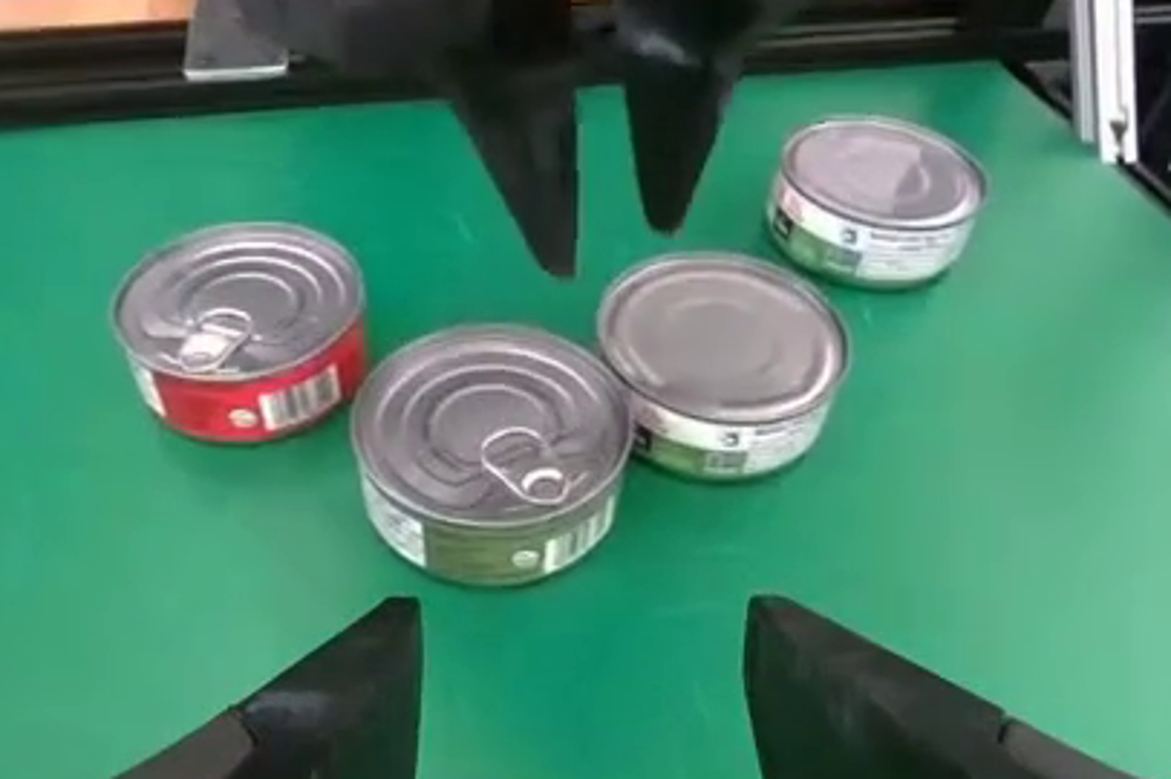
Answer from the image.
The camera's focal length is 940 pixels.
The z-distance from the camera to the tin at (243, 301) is 319 millimetres.
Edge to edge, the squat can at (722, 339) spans 77 millimetres.
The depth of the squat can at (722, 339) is 314 millimetres.
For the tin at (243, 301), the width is 80 millimetres.
